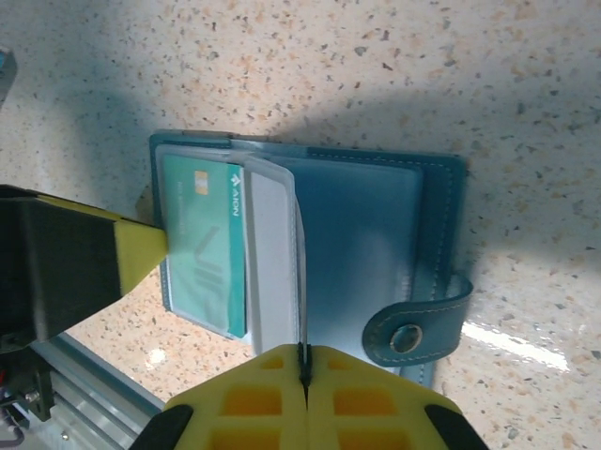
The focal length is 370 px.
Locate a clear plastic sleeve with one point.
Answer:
(269,244)

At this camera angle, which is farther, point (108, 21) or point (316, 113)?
point (108, 21)

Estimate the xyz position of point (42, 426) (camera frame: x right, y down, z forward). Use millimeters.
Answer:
(-277, 211, 389)

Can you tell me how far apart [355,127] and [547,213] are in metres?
0.07

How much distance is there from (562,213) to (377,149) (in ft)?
0.21

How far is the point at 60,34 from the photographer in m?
0.22

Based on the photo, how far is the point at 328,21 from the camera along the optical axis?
13.5 cm

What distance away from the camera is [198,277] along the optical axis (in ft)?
0.61

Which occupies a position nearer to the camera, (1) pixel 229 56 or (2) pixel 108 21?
(1) pixel 229 56

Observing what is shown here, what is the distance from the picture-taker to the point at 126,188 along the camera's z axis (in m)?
0.22

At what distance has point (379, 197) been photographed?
0.13 metres

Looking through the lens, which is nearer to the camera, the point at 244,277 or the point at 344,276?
the point at 344,276

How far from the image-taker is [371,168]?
128 millimetres

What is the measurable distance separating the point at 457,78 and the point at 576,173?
4.6 centimetres

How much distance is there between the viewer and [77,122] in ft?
0.77

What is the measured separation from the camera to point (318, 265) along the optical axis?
0.15m

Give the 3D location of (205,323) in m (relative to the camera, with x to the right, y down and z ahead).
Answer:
(-0.051, 0.050, 0.193)

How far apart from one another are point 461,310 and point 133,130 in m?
0.19
